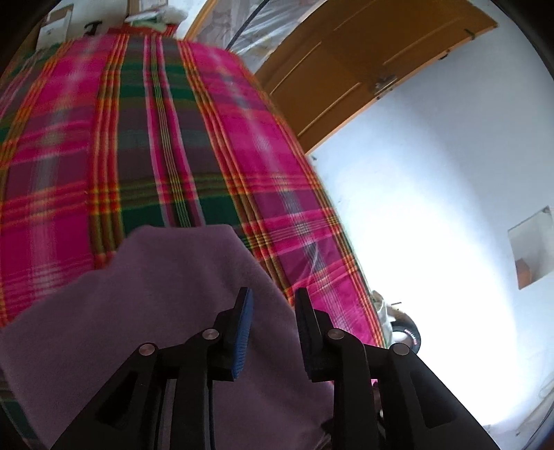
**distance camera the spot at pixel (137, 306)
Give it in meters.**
About 0.111 meters.

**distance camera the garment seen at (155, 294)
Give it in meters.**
About 0.120 meters.

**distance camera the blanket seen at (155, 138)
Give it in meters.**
About 0.187 meters.

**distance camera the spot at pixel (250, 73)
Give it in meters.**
About 0.375 meters.

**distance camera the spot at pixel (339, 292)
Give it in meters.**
About 0.274 meters.

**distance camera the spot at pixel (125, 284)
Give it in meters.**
About 0.112 meters.

